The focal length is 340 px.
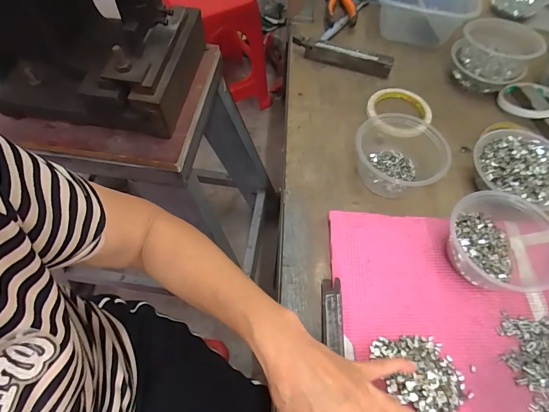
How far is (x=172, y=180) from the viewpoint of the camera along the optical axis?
56.9cm

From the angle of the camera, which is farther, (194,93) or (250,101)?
(250,101)

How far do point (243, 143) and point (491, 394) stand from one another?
0.694m

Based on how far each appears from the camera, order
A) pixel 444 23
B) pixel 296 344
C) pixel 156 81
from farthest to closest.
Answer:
1. pixel 444 23
2. pixel 156 81
3. pixel 296 344

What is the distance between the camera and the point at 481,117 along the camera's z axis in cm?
55.0

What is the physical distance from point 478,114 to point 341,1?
342 mm

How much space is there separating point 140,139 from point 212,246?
28.1 centimetres

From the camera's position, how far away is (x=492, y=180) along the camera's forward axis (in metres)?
0.432

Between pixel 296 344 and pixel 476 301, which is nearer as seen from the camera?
pixel 296 344

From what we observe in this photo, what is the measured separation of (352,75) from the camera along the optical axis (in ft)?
1.934

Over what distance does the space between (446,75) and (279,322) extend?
20.60 inches

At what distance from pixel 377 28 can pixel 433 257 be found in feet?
1.438

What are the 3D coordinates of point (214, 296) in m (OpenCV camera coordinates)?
(-0.055, 0.084, 0.316)

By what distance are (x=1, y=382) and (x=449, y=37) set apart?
2.431 feet

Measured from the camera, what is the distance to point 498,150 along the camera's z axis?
1.454ft

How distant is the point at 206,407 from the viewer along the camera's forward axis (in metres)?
0.535

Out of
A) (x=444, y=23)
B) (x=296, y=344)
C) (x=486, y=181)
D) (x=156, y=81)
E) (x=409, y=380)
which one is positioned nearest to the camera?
(x=296, y=344)

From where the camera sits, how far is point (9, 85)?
53.7 centimetres

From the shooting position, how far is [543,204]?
0.414m

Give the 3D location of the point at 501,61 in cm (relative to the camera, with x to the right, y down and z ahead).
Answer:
(35.1, -22.4, 53.9)

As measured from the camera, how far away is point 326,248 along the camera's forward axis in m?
0.423

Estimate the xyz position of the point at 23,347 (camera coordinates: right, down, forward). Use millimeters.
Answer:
(-173, 97, 233)

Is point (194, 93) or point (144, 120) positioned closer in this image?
point (144, 120)
